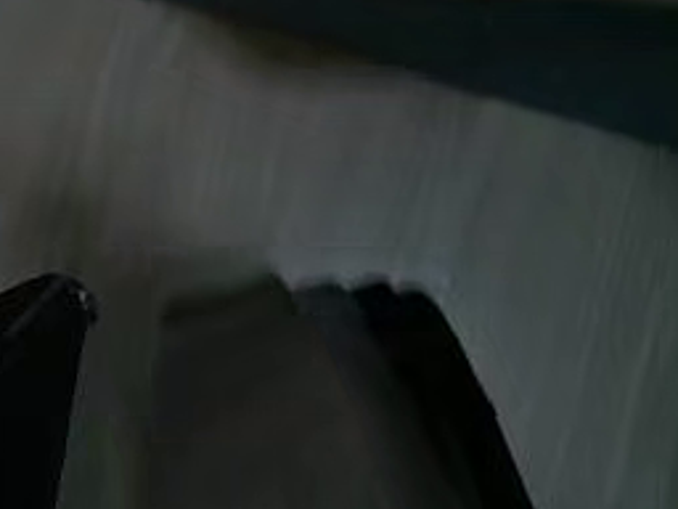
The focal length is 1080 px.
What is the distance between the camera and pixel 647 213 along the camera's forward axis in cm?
56.5

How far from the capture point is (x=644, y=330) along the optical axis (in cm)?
57.5

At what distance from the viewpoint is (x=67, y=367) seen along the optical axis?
0.352 ft

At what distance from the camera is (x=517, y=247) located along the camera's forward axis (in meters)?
0.563

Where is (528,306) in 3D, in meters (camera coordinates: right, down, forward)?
(0.099, 0.027, 0.570)

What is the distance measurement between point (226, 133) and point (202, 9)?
63mm

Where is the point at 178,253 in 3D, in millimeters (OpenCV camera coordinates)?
(-82, -1, 552)

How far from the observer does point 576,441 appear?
1.850 feet

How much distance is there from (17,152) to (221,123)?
10.3 cm

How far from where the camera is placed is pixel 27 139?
53.7 centimetres

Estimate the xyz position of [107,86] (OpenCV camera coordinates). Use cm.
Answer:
(-11.7, -8.5, 54.2)

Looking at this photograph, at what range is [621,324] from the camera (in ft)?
1.884

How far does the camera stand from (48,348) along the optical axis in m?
0.101

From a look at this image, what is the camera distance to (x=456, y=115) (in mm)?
560
